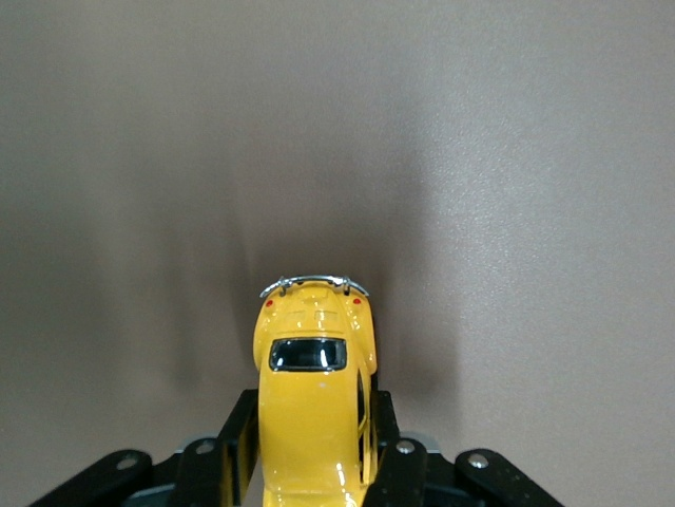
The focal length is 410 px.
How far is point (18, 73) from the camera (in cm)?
15.4
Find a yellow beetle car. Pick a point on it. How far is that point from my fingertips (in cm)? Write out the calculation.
Where the fingertips would meet: at (315, 412), depth ≈ 16.4 cm
Yellow beetle car: at (314, 358), depth ≈ 13.8 cm
Forward = object depth − fingertip depth = 13.8 − 16.4 = -2.6 cm
Right of the fingertips ≈ 0.2 cm
Down from the fingertips ≈ -2.8 cm
Distance = √(forward² + right² + down²) = √((-2.6)² + 0.2² + (-2.8)²) = 3.8 cm
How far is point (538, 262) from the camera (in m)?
0.14
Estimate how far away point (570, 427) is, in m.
0.15
